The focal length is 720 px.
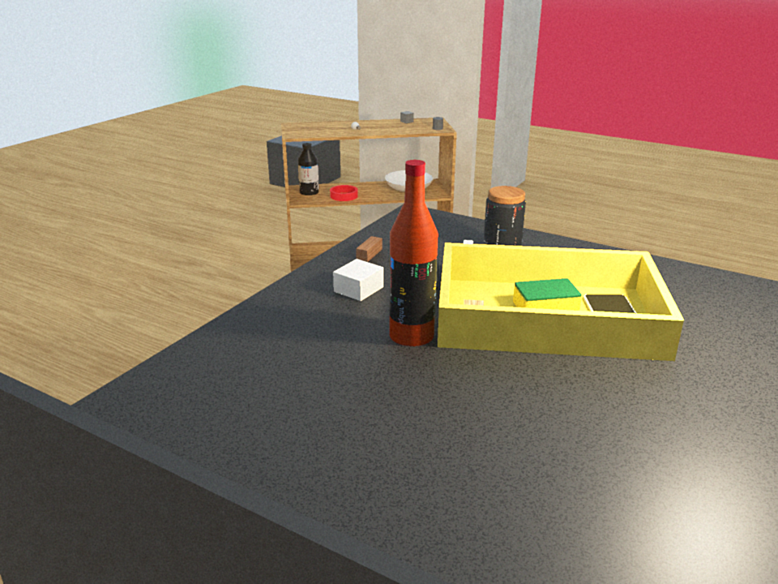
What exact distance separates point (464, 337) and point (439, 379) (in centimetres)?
10.2

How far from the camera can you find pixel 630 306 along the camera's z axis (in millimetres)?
1292

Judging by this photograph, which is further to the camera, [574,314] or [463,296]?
[463,296]

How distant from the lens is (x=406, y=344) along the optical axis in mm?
1189

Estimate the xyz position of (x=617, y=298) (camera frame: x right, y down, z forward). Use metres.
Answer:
(0.419, 0.013, 1.316)

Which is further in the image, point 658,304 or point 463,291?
point 463,291

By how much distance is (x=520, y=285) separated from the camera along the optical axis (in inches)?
50.79

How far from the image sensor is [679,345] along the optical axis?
1193 millimetres

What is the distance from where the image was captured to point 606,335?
1.143 m

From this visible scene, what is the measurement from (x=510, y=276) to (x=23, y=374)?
2.031 meters

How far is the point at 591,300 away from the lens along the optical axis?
131.0 centimetres

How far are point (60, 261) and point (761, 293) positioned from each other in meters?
3.138

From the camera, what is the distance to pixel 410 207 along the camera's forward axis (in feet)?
3.611

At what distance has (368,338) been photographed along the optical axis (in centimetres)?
121.0

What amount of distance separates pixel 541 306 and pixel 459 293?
0.165 metres

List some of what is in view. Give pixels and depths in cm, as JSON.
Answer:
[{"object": "box", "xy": [358, 279], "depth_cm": 131.3}, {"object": "jar", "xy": [504, 216], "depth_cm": 143.9}]

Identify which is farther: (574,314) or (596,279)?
(596,279)

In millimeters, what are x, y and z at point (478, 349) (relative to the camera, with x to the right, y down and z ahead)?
(147, 94, 1180)
